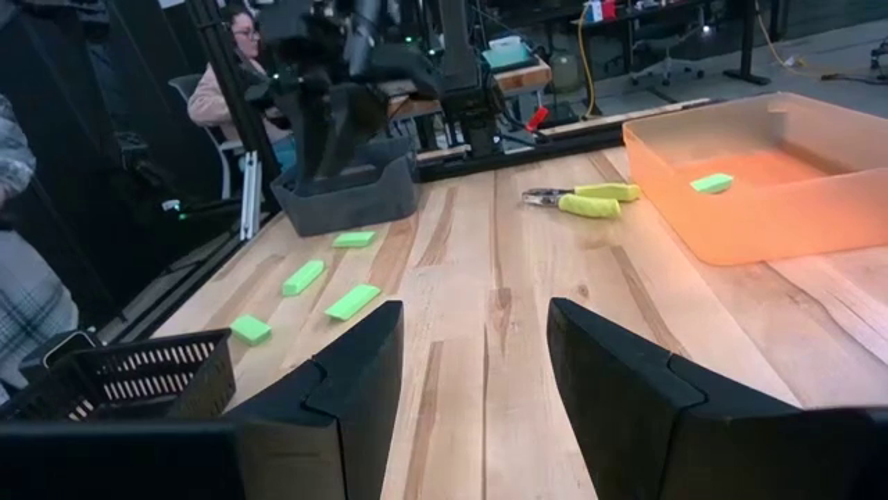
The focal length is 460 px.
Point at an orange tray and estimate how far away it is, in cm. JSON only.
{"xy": [799, 147], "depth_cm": 51.4}
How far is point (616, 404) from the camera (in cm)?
7.9
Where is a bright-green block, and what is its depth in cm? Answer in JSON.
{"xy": [251, 331], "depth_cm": 42.7}
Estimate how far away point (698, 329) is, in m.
0.313
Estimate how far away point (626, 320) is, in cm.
33.9
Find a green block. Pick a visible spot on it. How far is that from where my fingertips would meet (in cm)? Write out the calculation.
Where the fingertips would meet: at (487, 328), depth ≈ 10.9 cm
Green block: at (365, 292), depth ≈ 45.4 cm
Ahead = object depth - fingertip depth = 45.4 - 10.9 = 34.5 cm
Right of the fingertips ≈ -8.8 cm
Down from the fingertips ≈ 2.2 cm
Straight-line distance = √(ahead² + right² + down²) = √(34.5² + (-8.8)² + 2.2²) = 35.7 cm
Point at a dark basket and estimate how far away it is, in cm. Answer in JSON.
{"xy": [161, 377], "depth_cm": 36.7}
